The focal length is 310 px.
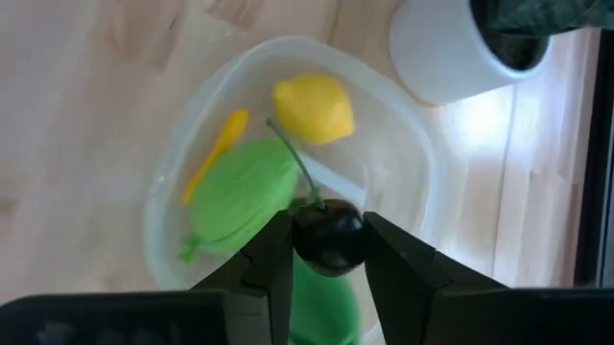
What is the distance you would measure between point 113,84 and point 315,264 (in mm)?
162

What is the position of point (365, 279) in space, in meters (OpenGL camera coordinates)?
(0.046, -0.082, -0.237)

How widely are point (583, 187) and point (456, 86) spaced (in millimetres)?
257

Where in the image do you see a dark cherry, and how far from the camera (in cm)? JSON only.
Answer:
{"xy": [329, 240], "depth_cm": 9.6}

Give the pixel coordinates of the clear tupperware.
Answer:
(422, 163)

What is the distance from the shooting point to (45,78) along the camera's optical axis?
16.7cm

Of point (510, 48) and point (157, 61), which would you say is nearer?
point (157, 61)

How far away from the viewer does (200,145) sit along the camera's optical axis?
183mm

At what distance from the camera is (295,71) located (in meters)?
0.184

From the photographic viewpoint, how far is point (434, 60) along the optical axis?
8.92 inches

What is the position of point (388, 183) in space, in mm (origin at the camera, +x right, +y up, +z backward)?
(66, -9, -248)

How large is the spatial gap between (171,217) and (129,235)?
0.025 metres

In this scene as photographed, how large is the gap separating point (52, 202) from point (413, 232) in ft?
0.806

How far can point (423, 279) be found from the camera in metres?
0.064

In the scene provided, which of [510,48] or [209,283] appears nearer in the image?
[209,283]

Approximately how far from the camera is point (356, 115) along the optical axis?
0.238m

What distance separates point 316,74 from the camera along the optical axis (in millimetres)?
185

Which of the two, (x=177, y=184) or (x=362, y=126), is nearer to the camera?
(x=177, y=184)

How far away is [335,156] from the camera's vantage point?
0.230 metres

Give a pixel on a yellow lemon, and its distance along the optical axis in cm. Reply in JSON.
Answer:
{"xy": [312, 107], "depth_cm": 18.0}
